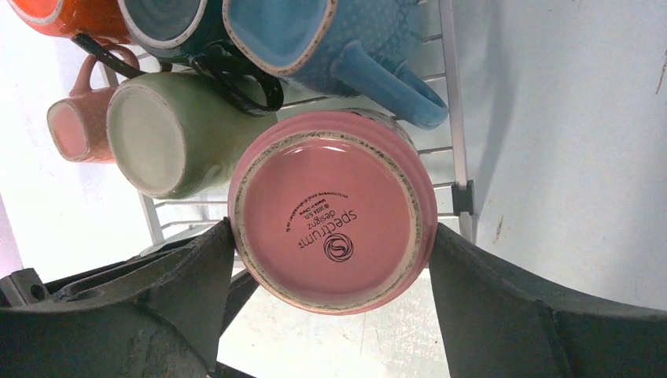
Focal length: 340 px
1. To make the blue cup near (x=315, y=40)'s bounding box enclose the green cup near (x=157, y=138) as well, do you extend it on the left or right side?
left
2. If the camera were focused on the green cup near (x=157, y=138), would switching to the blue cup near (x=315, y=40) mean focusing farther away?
no
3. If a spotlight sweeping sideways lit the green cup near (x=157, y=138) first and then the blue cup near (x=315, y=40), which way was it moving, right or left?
right
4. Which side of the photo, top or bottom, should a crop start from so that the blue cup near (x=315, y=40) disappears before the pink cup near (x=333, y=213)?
top
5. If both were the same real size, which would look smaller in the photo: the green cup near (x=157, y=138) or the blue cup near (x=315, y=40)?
the green cup
